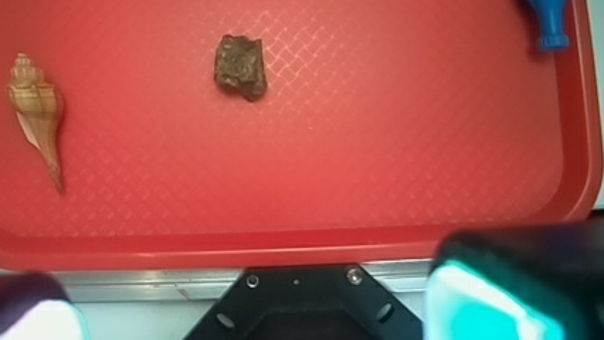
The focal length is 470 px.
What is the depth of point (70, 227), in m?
0.290
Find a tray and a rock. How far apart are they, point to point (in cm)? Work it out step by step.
Tray: pixel (257, 228), depth ≈ 29.1 cm
Rock: pixel (240, 65), depth ≈ 27.2 cm
Gap across the image ≈ 9.9 cm
Depth gap = 29.1 − 27.2 = 1.9 cm
Distance = √(gap across the image² + depth gap²) = √(9.9² + 1.9²) = 10.1 cm
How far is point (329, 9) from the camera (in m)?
0.303
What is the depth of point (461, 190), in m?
0.295
